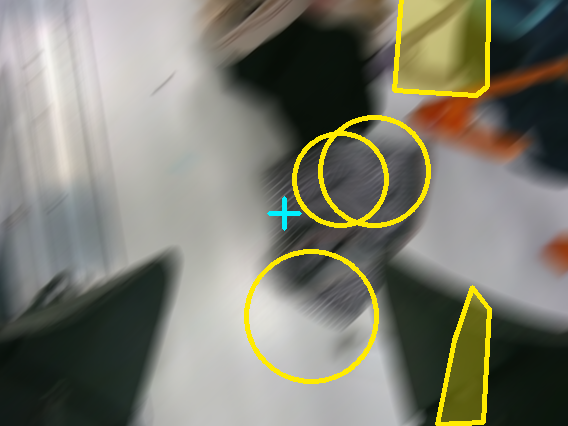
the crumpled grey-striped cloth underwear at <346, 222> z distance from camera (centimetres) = 35.0
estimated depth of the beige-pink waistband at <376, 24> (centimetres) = 23.1
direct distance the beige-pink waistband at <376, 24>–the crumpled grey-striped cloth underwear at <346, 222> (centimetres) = 17.9
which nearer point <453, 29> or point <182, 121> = point <182, 121>
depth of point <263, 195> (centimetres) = 38.7
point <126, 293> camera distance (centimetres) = 10.6
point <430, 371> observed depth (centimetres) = 9.4
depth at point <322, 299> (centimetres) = 38.2
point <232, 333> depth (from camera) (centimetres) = 37.1
